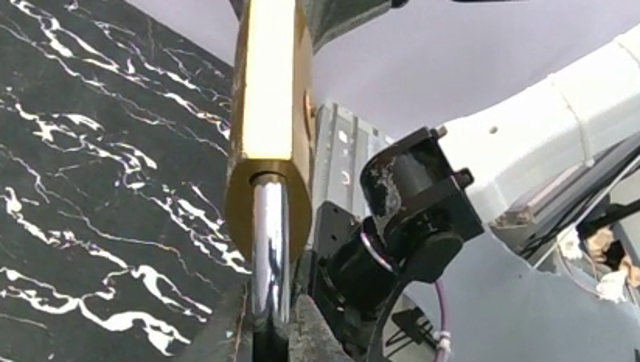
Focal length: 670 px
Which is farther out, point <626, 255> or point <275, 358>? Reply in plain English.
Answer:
Of the two, point <626, 255> and point <275, 358>, the farther is point <626, 255>.
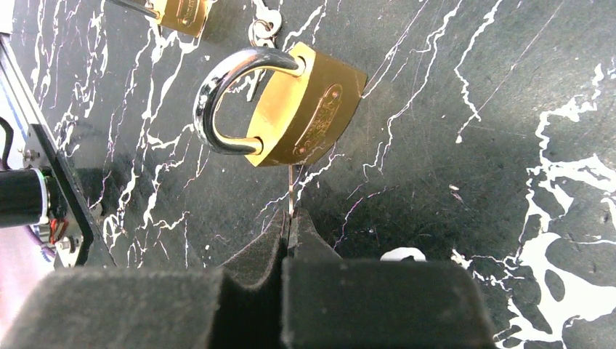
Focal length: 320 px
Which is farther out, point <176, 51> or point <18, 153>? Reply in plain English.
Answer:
Of the two, point <176, 51> and point <18, 153>, the farther is point <18, 153>.
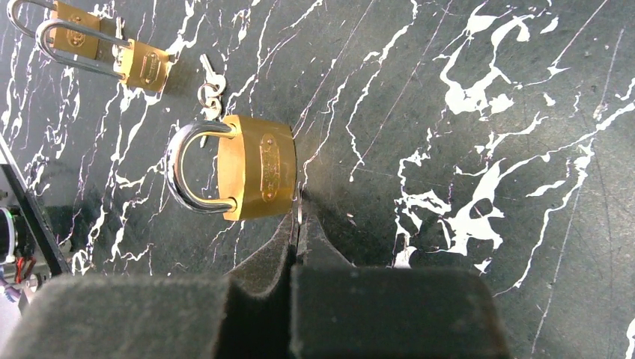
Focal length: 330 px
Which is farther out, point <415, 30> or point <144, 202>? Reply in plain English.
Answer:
Of the two, point <415, 30> and point <144, 202>, the farther is point <144, 202>.
